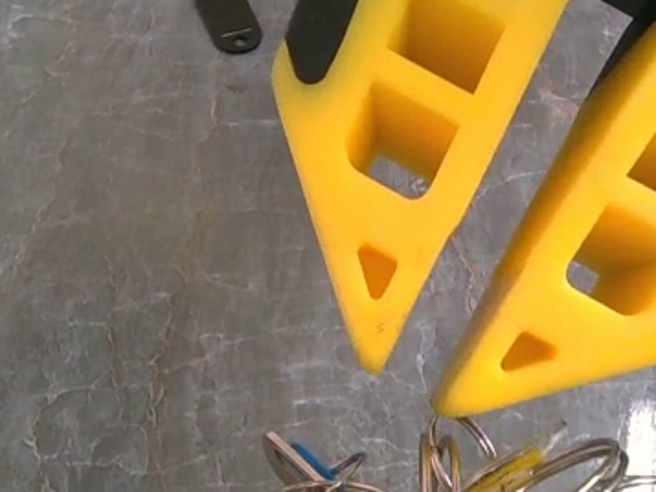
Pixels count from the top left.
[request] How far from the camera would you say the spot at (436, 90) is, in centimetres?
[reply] 7.8 cm, roughly.
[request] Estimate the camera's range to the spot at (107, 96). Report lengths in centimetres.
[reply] Roughly 31.8 cm from the viewpoint.
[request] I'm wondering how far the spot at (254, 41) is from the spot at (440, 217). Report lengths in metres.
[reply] Looks like 0.273 m.
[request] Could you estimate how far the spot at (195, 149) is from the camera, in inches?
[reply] It's 12.0 in away.
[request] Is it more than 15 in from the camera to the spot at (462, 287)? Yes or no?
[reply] no
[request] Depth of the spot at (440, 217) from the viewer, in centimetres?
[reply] Close to 8.0 cm.
